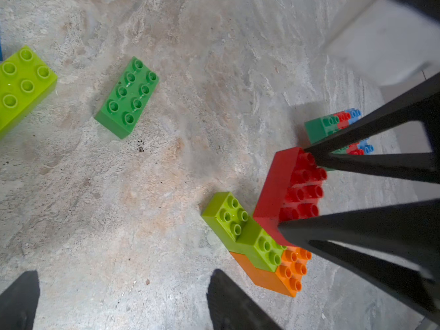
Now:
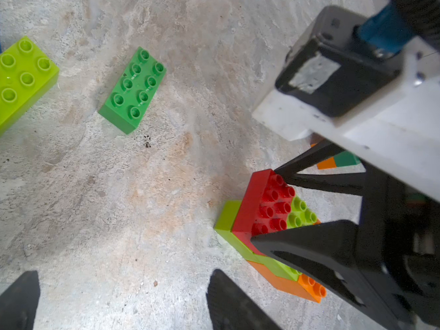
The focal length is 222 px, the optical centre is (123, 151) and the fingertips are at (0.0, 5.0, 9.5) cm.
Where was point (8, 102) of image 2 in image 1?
[9, 108]
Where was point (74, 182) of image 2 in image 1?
[71, 184]
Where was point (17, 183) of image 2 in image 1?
[16, 185]
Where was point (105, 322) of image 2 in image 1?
[99, 319]
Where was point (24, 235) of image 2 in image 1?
[22, 235]
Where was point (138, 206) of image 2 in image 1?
[132, 208]
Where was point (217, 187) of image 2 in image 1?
[207, 190]
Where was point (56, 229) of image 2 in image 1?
[53, 229]
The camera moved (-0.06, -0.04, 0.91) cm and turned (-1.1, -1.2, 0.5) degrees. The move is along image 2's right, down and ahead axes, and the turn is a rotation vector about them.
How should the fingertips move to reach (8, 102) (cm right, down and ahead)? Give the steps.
In image 1: (9, 108)
Lens distortion: small
With the camera's turn undone = (9, 108) rotated by (1.1, 1.2, -0.5) degrees = (14, 105)
Parallax in x = 14 - 8 = 6 px, too small to triangulate
Depth: about 13.8 cm
Right of the camera: about -7.2 cm
Down from the camera: about -2.8 cm
Offset = (right, down, depth) - fingertips = (-7.2, -2.8, 13.8) - (0.0, 5.0, 9.5) = (-7.2, -7.8, 4.3) cm
Would closing now pinch that exact spot? no
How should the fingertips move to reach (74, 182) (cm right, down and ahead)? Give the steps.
In image 1: (71, 184)
Lens distortion: small
With the camera's turn undone = (71, 184) rotated by (1.1, 1.2, -0.5) degrees = (76, 180)
Parallax in x = 76 - 74 = 2 px, too small to triangulate
Depth: about 16.5 cm
Right of the camera = (x - centre x) * depth / focal length = (74 - 123) * 16.5 / 222 = -3.6 cm
Down from the camera = (y - centre y) * depth / focal length = (182 - 151) * 16.5 / 222 = 2.3 cm
Offset = (right, down, depth) - fingertips = (-3.6, 2.3, 16.5) - (0.0, 5.0, 9.5) = (-3.6, -2.7, 7.0) cm
Would closing now pinch that exact spot? no
